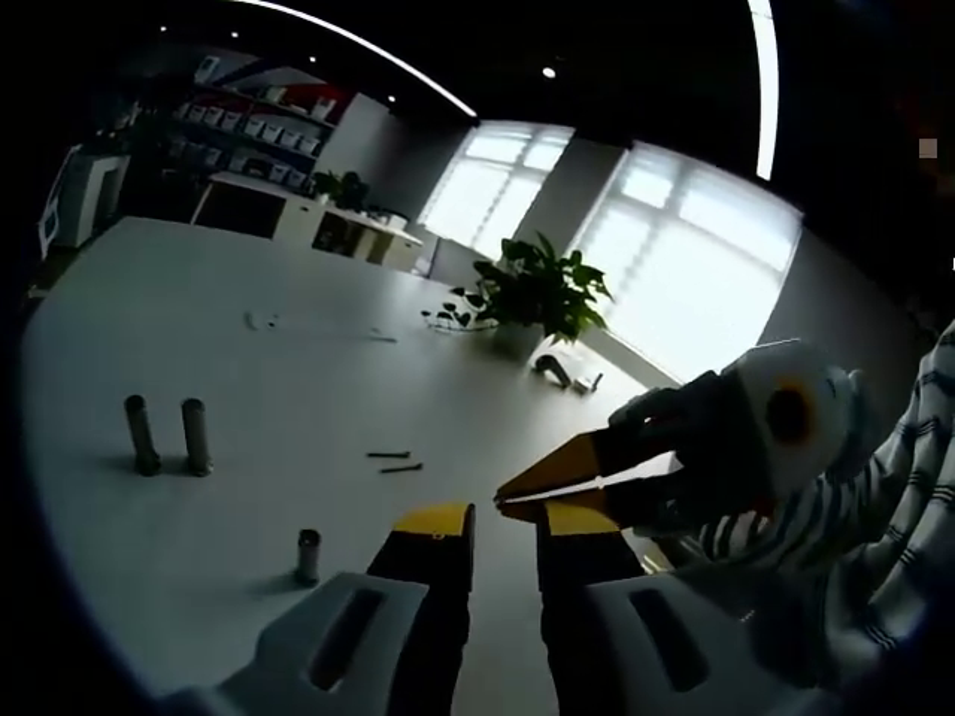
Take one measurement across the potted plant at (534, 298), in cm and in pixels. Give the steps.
Real size ≈ 39.5 cm
Edge pixels: (474, 268), (589, 326)
Size in pixels = √((589 − 474)² + (326 − 268)²) = 129 px
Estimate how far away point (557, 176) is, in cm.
265.9
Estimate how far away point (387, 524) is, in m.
0.242
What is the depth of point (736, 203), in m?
1.790
